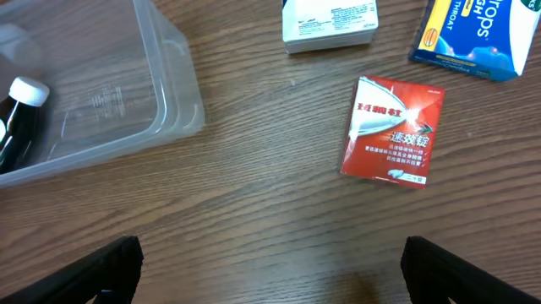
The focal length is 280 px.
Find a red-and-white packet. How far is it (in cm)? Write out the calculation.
Location: (397, 105)
Endpoints: (382, 180), (401, 82)
Size in pixels = √((401 − 382)² + (180 − 82)²) = 100 px
Real size ≈ 8.5 cm
Distance from the camera = focal length × real size / size in pixels = 280 × 8.5 / 100 = 23.8 cm
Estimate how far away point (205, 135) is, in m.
0.293
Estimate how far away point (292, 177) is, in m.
0.278
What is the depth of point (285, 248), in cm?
28.0
